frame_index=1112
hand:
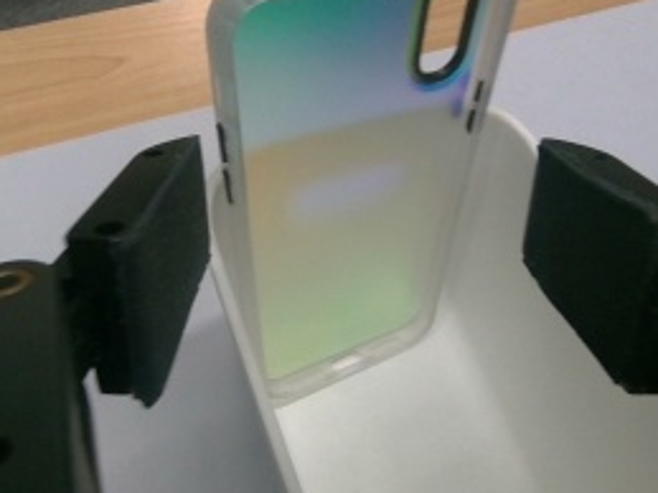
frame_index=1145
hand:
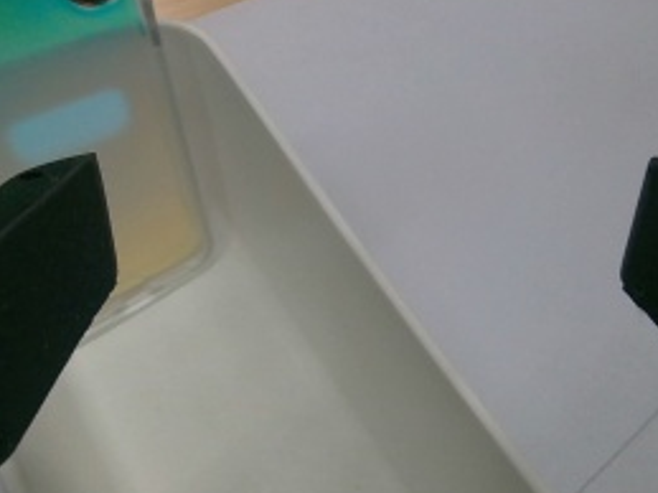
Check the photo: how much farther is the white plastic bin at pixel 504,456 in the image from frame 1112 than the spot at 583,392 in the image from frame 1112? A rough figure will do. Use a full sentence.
Taking the spot at 583,392 in the image from frame 1112 as the reference, the white plastic bin at pixel 504,456 in the image from frame 1112 is farther away by 43 mm.
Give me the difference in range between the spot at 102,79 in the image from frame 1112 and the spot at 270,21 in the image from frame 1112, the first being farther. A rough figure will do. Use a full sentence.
Seen from the camera, the spot at 102,79 in the image from frame 1112 lies further off than the spot at 270,21 in the image from frame 1112 by about 176 mm.
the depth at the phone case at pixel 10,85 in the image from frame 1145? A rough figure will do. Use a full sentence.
Looking through the camera, the phone case at pixel 10,85 in the image from frame 1145 is about 159 mm away.
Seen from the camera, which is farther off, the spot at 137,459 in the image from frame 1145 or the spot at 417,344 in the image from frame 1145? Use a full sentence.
Comparing the spot at 137,459 in the image from frame 1145 with the spot at 417,344 in the image from frame 1145, the object at greater depth is the spot at 137,459 in the image from frame 1145.
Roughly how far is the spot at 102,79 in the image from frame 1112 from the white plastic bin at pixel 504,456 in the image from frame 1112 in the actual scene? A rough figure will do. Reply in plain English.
Straight-line distance, the spot at 102,79 in the image from frame 1112 to the white plastic bin at pixel 504,456 in the image from frame 1112: 260 mm.
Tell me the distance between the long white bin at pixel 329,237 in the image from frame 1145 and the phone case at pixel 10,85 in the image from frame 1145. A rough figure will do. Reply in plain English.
Straight-line distance, the long white bin at pixel 329,237 in the image from frame 1145 to the phone case at pixel 10,85 in the image from frame 1145: 103 mm.
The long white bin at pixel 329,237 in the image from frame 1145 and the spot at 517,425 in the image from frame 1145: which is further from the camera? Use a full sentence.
Between the spot at 517,425 in the image from frame 1145 and the long white bin at pixel 329,237 in the image from frame 1145, the one that lies farther from the camera is the spot at 517,425 in the image from frame 1145.
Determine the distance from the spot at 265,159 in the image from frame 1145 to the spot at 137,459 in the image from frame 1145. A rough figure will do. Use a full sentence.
The vector from the spot at 265,159 in the image from frame 1145 to the spot at 137,459 in the image from frame 1145 has a length of 118 mm.
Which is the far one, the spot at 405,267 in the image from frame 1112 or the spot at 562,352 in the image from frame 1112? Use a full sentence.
Of the two, the spot at 405,267 in the image from frame 1112 and the spot at 562,352 in the image from frame 1112, the farther is the spot at 405,267 in the image from frame 1112.
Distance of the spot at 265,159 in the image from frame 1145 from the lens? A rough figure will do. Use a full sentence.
The distance between the lens and the spot at 265,159 in the image from frame 1145 is 171 mm.
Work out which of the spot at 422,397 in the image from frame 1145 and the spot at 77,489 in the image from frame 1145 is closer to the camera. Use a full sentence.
The spot at 422,397 in the image from frame 1145 and the spot at 77,489 in the image from frame 1145 differ in depth, and the closer of them is the spot at 422,397 in the image from frame 1145.
